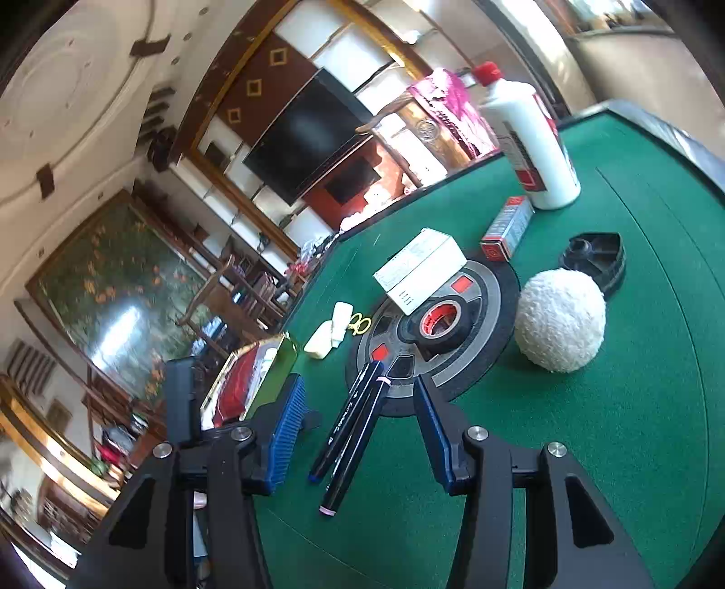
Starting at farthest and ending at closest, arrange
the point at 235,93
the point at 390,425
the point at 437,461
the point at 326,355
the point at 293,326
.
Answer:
the point at 235,93, the point at 293,326, the point at 326,355, the point at 390,425, the point at 437,461

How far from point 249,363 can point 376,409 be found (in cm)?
31.3

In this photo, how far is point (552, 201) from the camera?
252 mm

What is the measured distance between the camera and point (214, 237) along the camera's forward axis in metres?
3.384

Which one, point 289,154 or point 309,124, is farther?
point 289,154

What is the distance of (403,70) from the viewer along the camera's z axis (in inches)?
57.98

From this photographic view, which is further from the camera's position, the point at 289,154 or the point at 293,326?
the point at 289,154

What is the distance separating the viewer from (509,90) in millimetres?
189

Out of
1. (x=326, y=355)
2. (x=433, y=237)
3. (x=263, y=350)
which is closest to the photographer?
(x=433, y=237)

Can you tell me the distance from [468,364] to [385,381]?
88 mm

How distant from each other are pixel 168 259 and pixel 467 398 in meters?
3.672

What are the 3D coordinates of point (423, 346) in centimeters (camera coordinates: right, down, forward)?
(6.6, 4.0, 28.0)

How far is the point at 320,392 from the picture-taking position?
0.361m

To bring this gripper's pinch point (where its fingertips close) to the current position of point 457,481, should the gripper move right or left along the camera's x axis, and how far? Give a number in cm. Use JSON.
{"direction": "right", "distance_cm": 2.6}

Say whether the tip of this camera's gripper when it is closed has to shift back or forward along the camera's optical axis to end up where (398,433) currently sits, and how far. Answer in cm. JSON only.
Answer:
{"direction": "forward", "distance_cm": 9.8}

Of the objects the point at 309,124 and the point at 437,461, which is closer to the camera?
the point at 437,461

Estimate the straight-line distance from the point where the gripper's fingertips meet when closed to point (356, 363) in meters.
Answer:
0.220

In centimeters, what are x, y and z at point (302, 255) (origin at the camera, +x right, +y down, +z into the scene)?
(-60.2, -55.4, 291.2)

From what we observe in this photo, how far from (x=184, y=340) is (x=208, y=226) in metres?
1.544

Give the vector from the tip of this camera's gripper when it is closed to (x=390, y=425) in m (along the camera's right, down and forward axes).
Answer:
(0.028, 0.072, 0.112)

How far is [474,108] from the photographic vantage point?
85.5 centimetres

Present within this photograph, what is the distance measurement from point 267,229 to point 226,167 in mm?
876

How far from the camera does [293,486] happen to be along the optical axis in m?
0.261

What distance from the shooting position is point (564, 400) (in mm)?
141

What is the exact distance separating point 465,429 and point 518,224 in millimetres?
273

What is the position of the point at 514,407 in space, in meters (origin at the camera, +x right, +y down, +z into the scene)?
(0.111, 0.071, 0.168)

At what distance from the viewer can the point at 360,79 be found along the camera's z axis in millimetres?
1607
